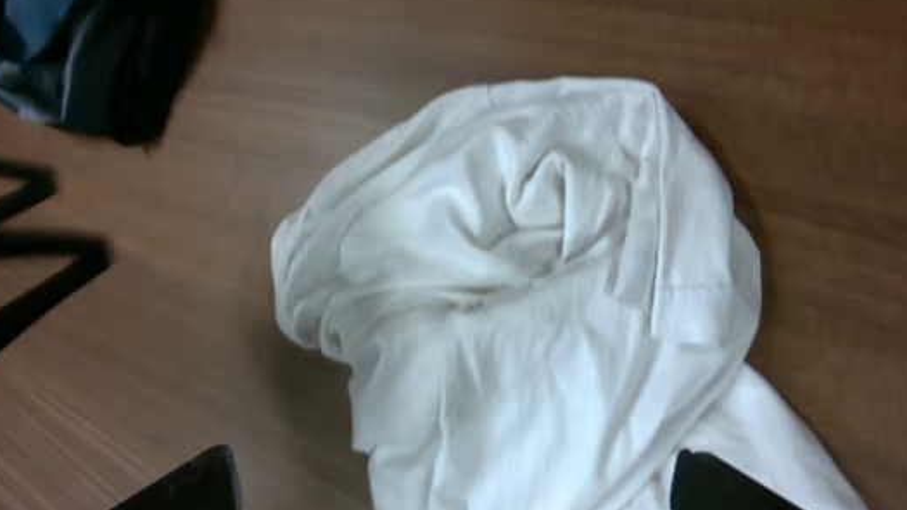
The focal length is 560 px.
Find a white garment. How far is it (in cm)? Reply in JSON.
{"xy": [517, 265], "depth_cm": 27.4}
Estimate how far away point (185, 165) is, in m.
0.43
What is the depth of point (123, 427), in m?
0.42
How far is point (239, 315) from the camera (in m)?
0.39
